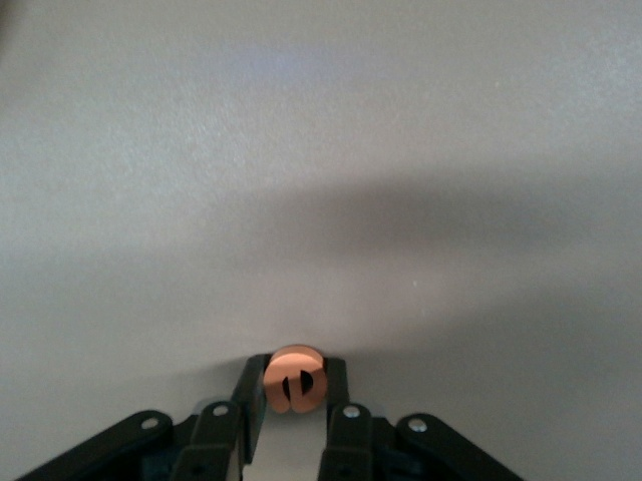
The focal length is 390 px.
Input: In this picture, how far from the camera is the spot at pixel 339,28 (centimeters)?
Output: 13.9 centimeters
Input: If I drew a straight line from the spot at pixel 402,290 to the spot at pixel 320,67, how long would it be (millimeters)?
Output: 90 millimeters
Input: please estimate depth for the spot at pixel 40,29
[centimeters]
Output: 14.4 centimeters
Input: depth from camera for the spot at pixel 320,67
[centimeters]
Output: 14.2 centimeters
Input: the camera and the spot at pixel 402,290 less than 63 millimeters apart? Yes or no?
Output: no
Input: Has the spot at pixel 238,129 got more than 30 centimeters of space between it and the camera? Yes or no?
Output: no
